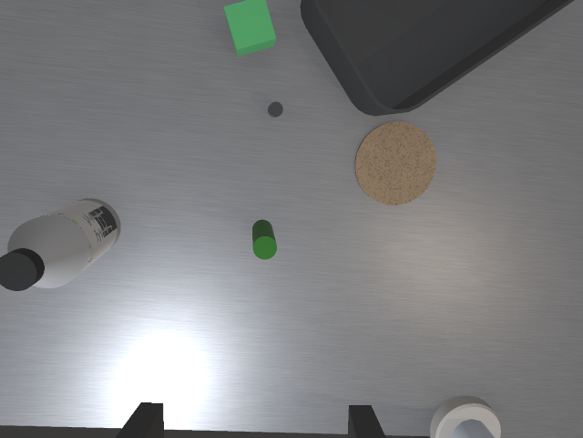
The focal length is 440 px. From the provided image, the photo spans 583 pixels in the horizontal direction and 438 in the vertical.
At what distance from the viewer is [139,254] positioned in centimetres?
50.0

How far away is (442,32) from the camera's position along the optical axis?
48.2 cm

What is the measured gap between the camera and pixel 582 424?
23.83 inches

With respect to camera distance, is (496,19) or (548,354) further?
(548,354)

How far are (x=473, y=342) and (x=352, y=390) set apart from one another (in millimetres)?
166

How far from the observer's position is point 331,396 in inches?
22.02

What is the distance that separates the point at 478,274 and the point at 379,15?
1.075 feet

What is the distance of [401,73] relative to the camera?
486 mm

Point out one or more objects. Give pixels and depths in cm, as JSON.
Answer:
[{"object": "cube", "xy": [250, 26], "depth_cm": 42.7}, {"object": "cylinder", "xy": [263, 240], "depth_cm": 42.7}, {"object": "bottle", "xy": [58, 245], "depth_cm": 36.0}, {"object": "cap", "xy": [275, 109], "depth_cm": 46.0}, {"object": "coaster", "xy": [395, 162], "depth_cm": 50.4}]

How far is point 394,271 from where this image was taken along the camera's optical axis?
53.5 centimetres

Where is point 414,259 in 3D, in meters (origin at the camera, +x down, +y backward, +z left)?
(0.049, -0.534, -0.149)

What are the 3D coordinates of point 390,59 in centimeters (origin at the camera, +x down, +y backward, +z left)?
(-17.5, -48.2, -10.9)

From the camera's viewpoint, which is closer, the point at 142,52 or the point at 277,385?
the point at 142,52

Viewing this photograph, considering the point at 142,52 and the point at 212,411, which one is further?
the point at 212,411

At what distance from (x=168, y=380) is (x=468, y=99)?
486mm

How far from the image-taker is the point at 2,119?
0.459 metres

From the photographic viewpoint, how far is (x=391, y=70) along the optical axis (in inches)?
19.08

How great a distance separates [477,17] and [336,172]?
228 mm
